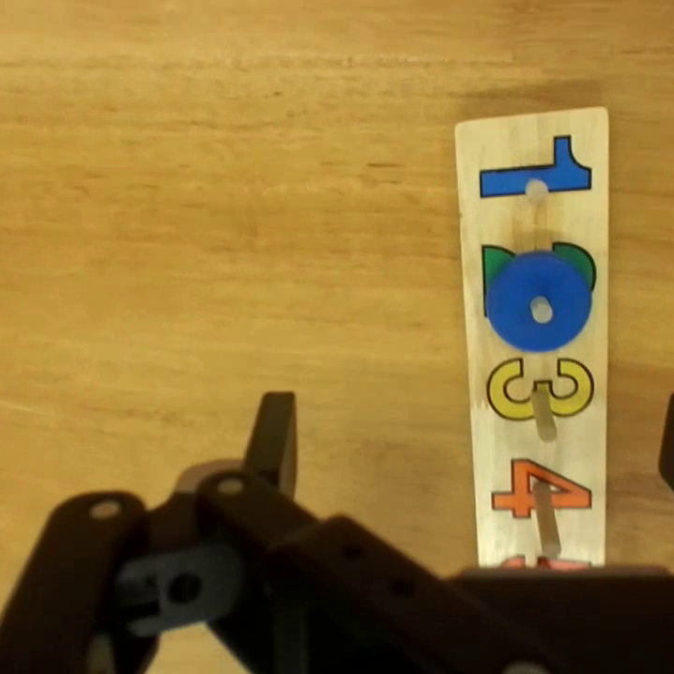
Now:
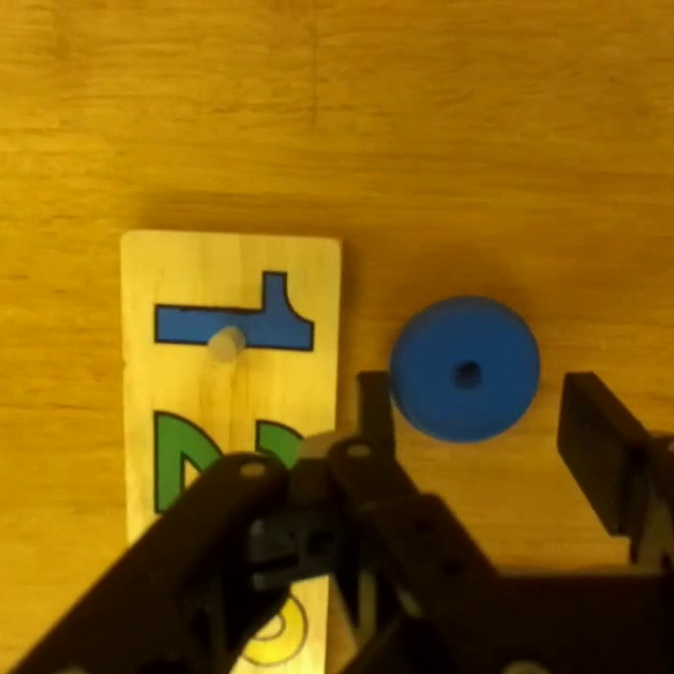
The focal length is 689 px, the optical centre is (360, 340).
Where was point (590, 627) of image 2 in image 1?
on the gripper
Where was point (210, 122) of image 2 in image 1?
[620, 60]
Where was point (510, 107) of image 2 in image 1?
out of view
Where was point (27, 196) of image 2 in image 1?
[480, 110]
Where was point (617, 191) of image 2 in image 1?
out of view
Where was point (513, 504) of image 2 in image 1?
out of view
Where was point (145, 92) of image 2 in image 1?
[577, 38]
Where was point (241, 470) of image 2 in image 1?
on the gripper
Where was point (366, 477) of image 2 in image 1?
on the gripper
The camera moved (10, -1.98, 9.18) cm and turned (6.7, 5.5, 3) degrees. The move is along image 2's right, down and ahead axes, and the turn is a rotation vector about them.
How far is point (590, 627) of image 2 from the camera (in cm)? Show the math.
Same point in image 1: it moves with the camera, so can't triangulate
Estimated depth ≈ 8.6 cm
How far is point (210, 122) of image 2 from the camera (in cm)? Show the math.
Same point in image 1: (620, 60)
Lens distortion: small
Corrected for the turn = (620, 60) rotated by (-6.7, -5.5, -3) degrees = (527, 146)
Disparity in x = 527 - 210 = 317 px
Pixels from centre = 527 - 360 = 167 px
Depth = (focal length * move right - pixels from centre * move ahead) / disparity = (689 * 10 - 167 * 9.18) / 317 = (6890 - 1533.06) / 317 = 5356.94 / 317 = 16.9 cm
